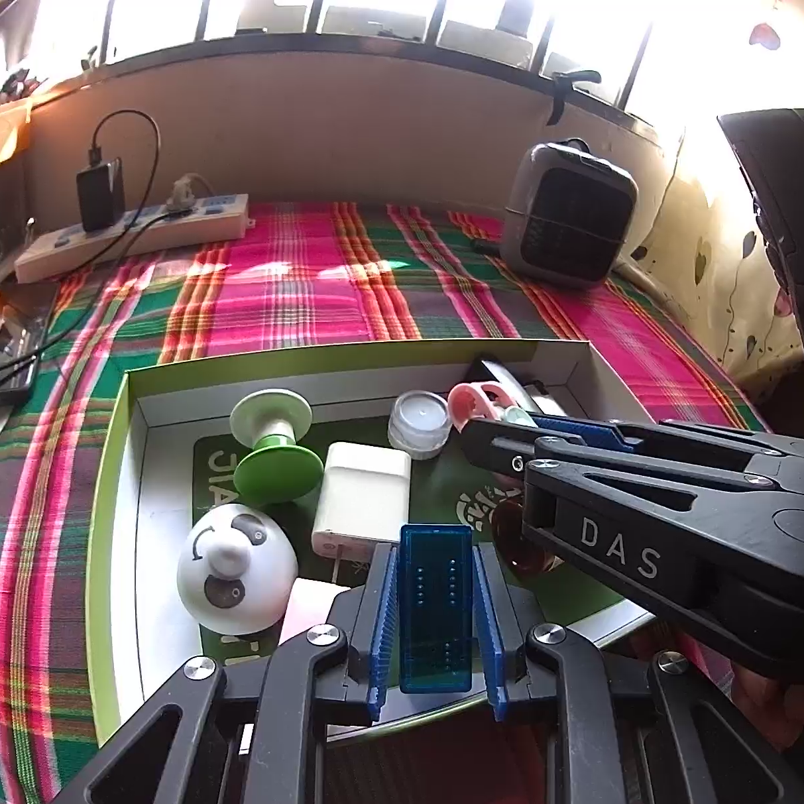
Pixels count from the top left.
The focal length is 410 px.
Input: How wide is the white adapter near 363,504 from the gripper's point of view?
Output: about 3.1 centimeters
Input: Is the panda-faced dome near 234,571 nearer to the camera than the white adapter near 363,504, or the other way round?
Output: the panda-faced dome
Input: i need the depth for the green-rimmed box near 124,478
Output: about 12.4 centimeters
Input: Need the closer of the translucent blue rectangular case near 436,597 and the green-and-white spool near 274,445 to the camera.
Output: the translucent blue rectangular case
